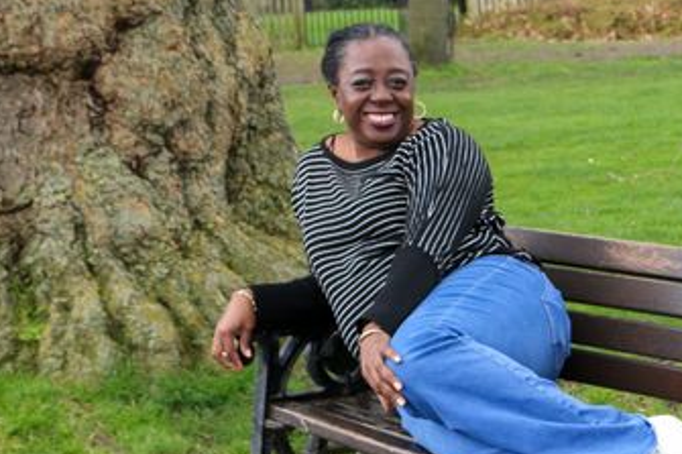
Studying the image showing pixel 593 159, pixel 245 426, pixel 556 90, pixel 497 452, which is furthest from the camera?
pixel 556 90

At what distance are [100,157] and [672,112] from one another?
30.2ft

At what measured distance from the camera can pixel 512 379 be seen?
354cm

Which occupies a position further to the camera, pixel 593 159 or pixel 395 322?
pixel 593 159

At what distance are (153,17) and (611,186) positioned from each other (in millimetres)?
4865

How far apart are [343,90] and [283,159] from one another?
252 cm

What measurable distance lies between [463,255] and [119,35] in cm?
259

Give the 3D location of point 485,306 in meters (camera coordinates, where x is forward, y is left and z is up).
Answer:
(3.94, -0.35, -0.19)

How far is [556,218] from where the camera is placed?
9416mm

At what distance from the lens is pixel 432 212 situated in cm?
415

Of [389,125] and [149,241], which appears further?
[149,241]

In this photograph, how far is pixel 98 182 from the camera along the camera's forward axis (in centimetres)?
631

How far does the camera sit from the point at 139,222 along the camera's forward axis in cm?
628

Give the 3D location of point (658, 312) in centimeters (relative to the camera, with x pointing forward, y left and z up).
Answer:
(417, -82, -22)

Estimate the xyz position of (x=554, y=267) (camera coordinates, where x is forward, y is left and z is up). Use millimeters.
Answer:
(4512, -597, -113)

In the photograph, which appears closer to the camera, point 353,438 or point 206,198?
point 353,438

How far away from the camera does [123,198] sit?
6.29 m

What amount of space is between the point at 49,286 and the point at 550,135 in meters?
8.05

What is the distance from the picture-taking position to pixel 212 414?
5964 millimetres

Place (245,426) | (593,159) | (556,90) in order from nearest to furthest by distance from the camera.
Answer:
1. (245,426)
2. (593,159)
3. (556,90)

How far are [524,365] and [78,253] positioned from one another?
2.67m

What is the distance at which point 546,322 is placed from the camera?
4130 mm

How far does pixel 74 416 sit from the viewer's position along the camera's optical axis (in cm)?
587
